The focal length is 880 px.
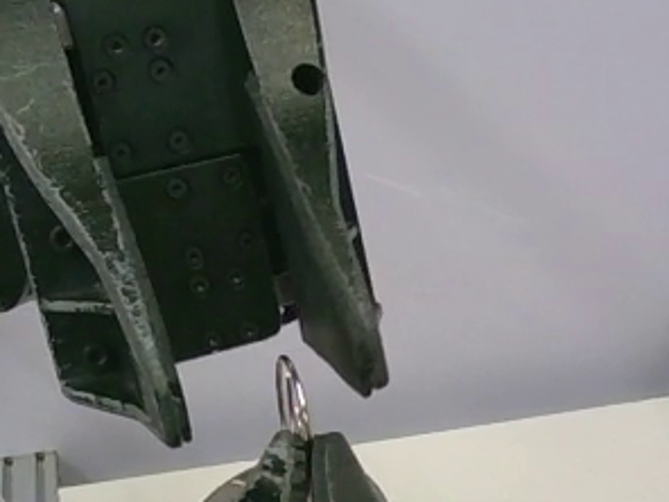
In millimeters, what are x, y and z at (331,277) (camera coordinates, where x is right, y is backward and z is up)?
(-1, -177, -5)

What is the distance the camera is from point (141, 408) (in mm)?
188

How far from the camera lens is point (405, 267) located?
879 mm

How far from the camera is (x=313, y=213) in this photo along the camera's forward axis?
18.7 centimetres

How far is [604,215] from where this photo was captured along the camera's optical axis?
92.4cm

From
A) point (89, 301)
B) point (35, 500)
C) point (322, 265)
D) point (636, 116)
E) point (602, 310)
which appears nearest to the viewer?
point (322, 265)

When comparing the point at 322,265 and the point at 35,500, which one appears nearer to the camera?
the point at 322,265

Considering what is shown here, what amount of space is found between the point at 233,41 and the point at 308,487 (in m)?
0.136

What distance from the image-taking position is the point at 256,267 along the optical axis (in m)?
0.232

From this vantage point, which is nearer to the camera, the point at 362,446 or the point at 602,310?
the point at 362,446

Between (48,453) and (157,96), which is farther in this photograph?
(48,453)

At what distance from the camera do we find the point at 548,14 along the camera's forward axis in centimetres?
82.6

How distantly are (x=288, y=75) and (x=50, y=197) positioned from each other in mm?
61

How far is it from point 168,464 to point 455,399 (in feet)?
1.039

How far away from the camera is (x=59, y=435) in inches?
32.94

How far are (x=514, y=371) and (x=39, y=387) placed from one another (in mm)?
500

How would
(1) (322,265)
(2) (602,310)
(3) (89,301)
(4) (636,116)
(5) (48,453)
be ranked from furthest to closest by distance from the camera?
(2) (602,310), (4) (636,116), (5) (48,453), (3) (89,301), (1) (322,265)

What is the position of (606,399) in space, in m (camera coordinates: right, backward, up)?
(0.318, -1.018, -0.173)

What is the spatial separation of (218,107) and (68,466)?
715 mm

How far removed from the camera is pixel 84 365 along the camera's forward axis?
0.215 metres

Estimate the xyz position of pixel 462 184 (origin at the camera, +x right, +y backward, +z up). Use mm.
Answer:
(123, -864, 63)

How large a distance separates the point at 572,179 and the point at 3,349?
573 millimetres

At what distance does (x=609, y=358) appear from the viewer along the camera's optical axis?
997 millimetres
